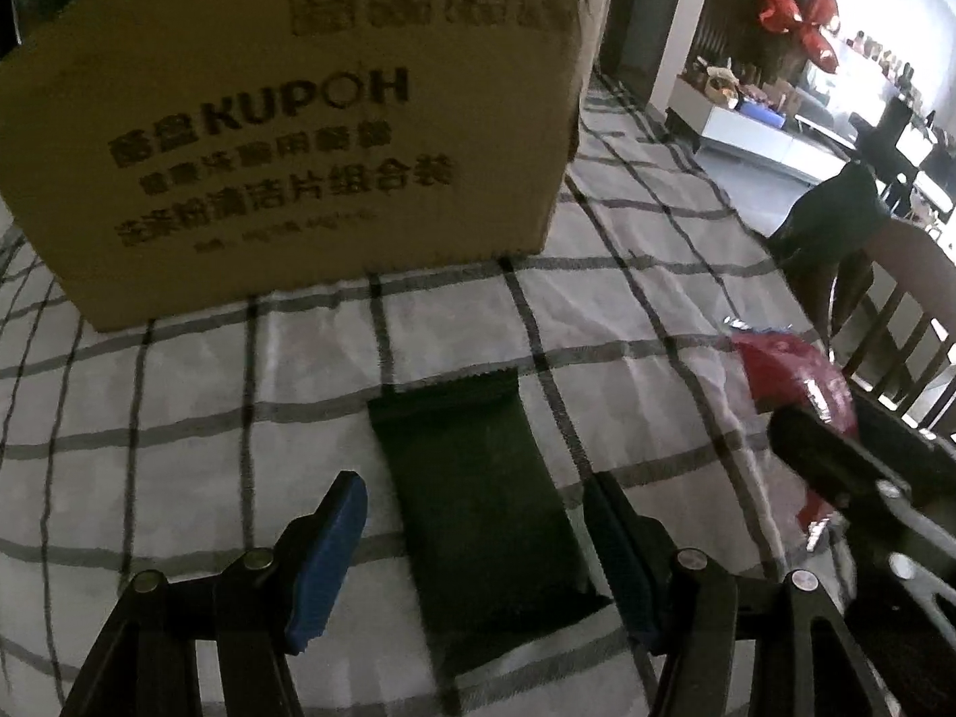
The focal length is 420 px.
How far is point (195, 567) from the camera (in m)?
0.105
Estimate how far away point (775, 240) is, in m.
0.305
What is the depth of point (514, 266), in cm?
18.3
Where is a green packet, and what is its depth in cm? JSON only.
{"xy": [497, 563], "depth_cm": 11.0}
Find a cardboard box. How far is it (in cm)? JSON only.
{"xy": [320, 98], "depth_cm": 9.7}
